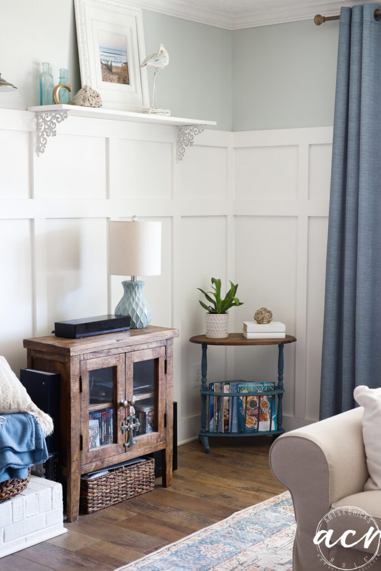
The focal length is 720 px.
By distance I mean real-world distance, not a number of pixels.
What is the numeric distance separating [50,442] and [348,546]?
4.84 ft

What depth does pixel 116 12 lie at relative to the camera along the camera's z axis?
381 centimetres

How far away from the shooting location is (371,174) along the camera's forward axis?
12.9 ft

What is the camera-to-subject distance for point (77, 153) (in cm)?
368

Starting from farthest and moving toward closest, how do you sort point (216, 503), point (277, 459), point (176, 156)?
point (176, 156)
point (216, 503)
point (277, 459)

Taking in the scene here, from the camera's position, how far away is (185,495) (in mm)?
3617

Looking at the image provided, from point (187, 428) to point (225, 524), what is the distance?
50.3 inches

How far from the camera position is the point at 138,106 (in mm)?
3950

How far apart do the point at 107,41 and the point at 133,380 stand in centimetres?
175

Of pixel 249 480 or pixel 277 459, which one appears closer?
pixel 277 459

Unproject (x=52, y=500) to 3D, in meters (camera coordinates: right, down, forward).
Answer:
(-0.59, 0.93, 3.11)

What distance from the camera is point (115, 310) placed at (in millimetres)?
3836

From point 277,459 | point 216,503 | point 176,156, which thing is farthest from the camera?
point 176,156

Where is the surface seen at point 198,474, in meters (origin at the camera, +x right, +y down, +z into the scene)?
(0.04, 1.03, 3.92)

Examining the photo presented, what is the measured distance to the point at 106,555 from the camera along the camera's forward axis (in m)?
2.94

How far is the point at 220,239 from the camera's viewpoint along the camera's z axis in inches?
183

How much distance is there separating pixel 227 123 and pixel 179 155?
539 millimetres

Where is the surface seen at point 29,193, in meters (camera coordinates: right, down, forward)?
(-0.78, -0.44, 3.48)

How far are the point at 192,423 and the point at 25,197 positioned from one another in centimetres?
185

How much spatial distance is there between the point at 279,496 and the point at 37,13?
263 cm

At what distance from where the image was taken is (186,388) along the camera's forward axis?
14.7 feet

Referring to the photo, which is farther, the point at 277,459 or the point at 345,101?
the point at 345,101

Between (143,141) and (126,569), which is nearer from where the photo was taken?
(126,569)
